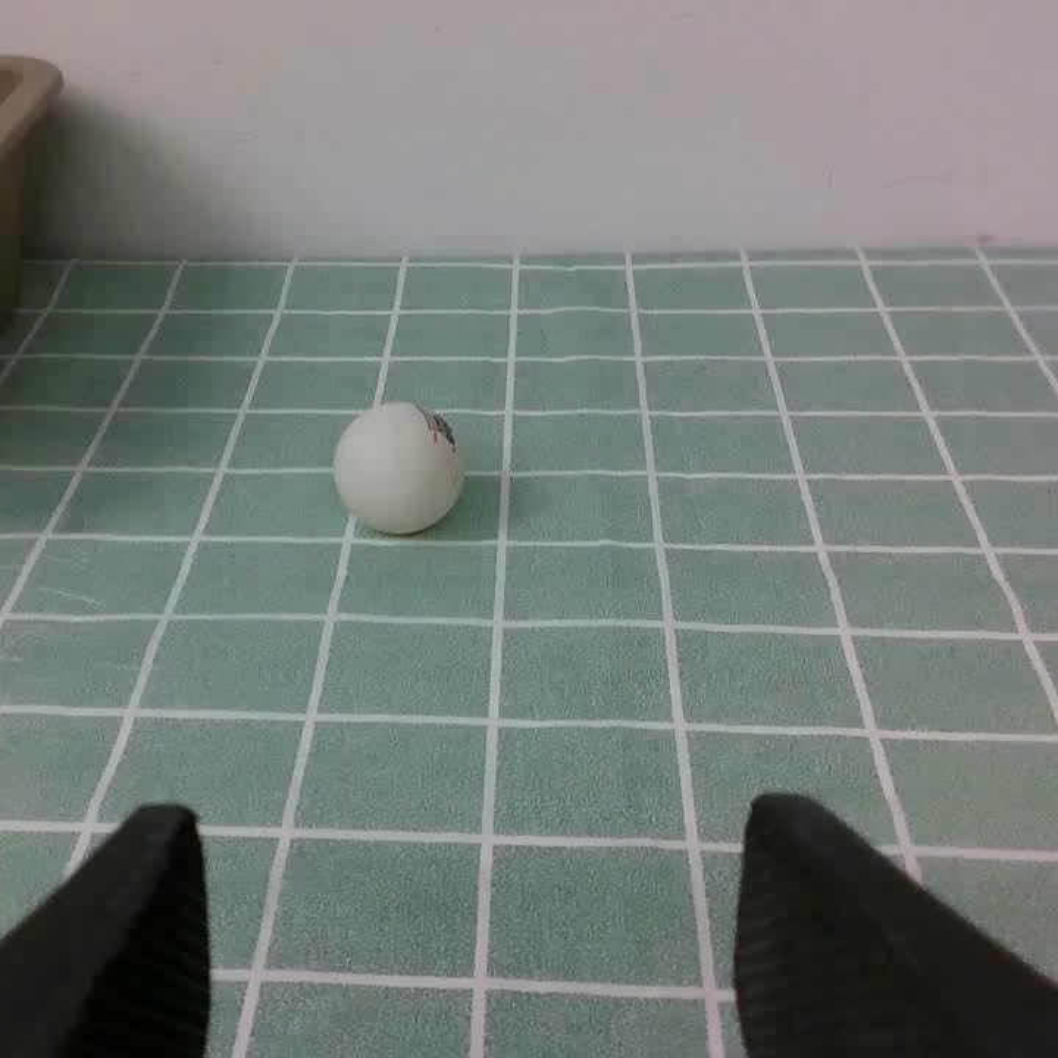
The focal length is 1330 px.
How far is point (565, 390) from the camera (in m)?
0.49
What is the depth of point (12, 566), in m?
0.41
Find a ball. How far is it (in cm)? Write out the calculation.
Location: (400, 469)
Edge pixels: (373, 405), (423, 531)
Apparent size = √((423 - 373)² + (531 - 405)²) = 136 px
Physical size ≈ 4.2 cm
Distance = focal length · physical size / apparent size = 1330 · 4.2 / 136 = 41.1 cm
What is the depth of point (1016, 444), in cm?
44.8
